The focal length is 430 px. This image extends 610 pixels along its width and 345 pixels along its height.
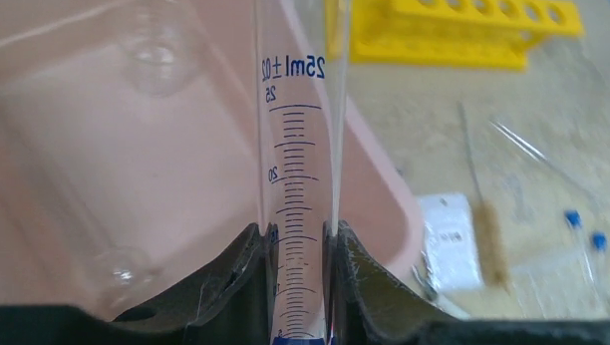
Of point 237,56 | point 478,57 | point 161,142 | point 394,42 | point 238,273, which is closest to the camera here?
point 238,273

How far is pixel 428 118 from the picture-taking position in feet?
1.480

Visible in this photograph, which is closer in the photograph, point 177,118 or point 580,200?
point 177,118

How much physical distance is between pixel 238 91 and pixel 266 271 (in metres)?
0.262

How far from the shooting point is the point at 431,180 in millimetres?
434

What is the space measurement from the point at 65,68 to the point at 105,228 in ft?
0.437

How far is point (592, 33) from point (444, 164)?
34.1 centimetres

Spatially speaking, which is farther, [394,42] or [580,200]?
[580,200]

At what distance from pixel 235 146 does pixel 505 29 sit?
283mm

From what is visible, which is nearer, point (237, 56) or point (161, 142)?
point (237, 56)

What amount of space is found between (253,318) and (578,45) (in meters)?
0.629

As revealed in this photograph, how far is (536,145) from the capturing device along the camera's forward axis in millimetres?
490

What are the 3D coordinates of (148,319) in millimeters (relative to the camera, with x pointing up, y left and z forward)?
(-23, 24, 68)

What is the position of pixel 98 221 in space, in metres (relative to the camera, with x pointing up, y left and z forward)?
(-0.037, 0.155, 0.329)

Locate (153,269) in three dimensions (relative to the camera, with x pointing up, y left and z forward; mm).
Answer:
(-74, 115, 333)

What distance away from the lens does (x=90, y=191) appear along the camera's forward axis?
33.2 centimetres

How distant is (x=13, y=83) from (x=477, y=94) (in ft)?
1.468

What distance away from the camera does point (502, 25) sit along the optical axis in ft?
1.294

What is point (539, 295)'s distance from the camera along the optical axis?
0.443m

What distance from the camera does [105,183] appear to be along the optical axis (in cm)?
33.7

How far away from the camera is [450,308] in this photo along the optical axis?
0.405 metres

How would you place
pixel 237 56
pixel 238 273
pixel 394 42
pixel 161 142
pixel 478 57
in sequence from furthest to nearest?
pixel 478 57
pixel 394 42
pixel 161 142
pixel 237 56
pixel 238 273

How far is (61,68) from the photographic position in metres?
0.345
